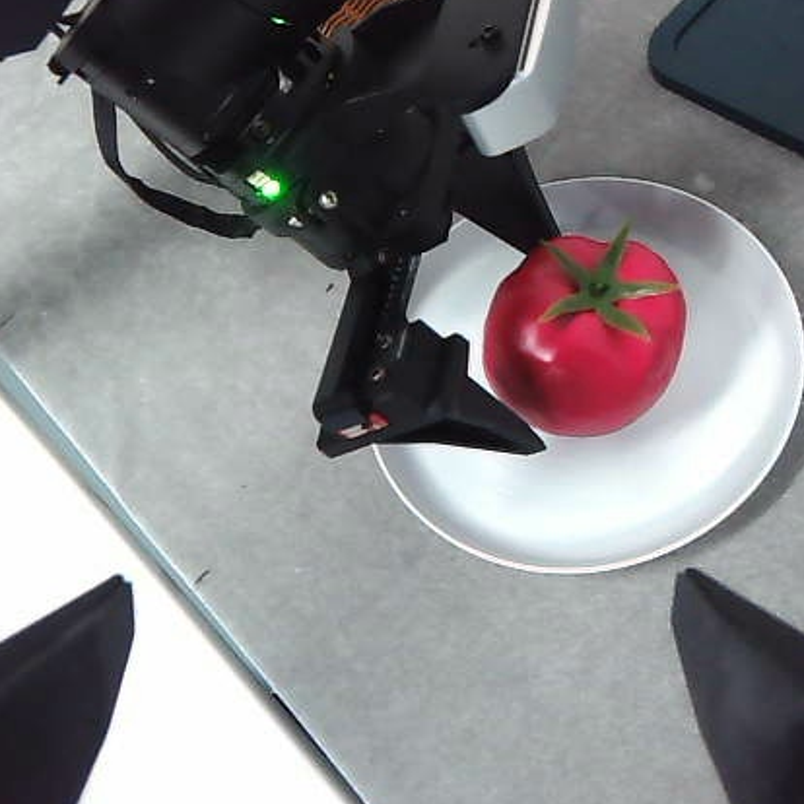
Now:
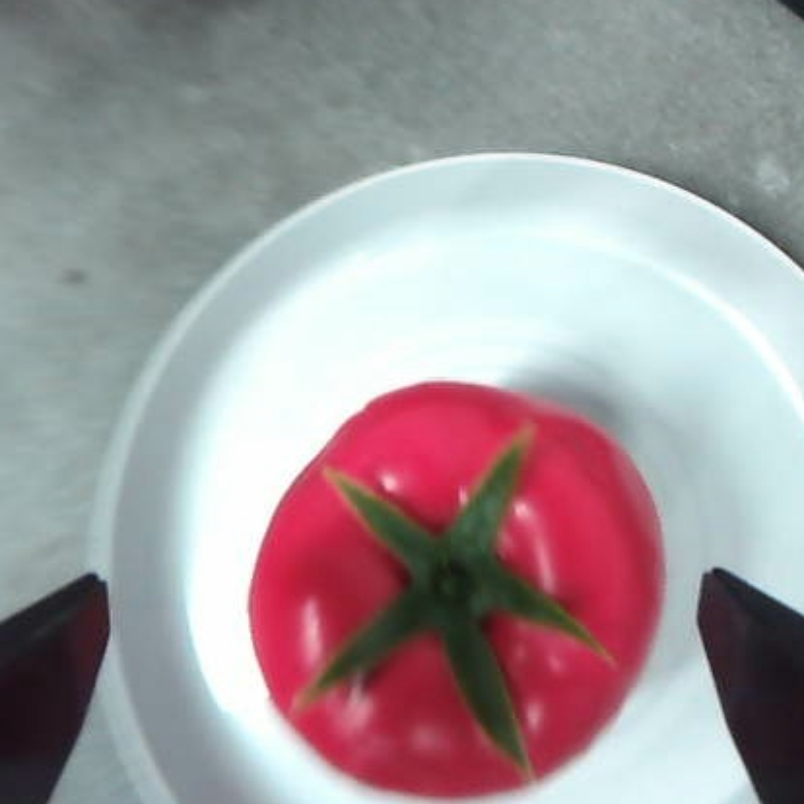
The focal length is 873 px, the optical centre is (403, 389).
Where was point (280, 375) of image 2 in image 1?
[451, 310]
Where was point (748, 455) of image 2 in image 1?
[707, 305]
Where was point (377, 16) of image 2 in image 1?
hidden
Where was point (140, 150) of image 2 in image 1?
hidden
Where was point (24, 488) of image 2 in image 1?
[308, 392]
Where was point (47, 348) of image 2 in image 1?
[317, 322]
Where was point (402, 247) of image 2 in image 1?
hidden
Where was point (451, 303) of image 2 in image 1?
hidden
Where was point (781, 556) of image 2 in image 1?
[730, 349]
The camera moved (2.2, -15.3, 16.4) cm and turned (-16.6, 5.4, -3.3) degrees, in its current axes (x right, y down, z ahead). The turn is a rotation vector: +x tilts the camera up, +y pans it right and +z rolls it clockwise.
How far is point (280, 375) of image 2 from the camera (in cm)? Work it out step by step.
Match in image 1: (451, 310)
Lens distortion: small
Without the rotation = (451, 310) rotated by (16.6, -5.4, 3.3) degrees = (381, 41)
Parallax in y = 41 − 375 = -334 px
Pixels from centre = 41 − 389 = -348 px
Depth = (focal length × move down − pixels from centre × move ahead) / parallax = (873 × (-15.3) − (-348) × 16.4) / (-334) = (-13356.9 − (-5707.2)) / (-334) = -7649.7 / (-334) = 22.9 cm
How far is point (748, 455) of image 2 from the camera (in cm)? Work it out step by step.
Match in image 1: (707, 305)
Lens distortion: small
Without the rotation = (707, 305) rotated by (16.6, -5.4, 3.3) degrees = (647, 58)
Parallax in y = 58 − 455 = -397 px
Pixels from centre = 58 − 389 = -331 px
Depth = (focal length × move down − pixels from centre × move ahead) / parallax = (873 × (-15.3) − (-331) × 16.4) / (-397) = (-13356.9 − (-5428.4)) / (-397) = -7928.5 / (-397) = 20.0 cm
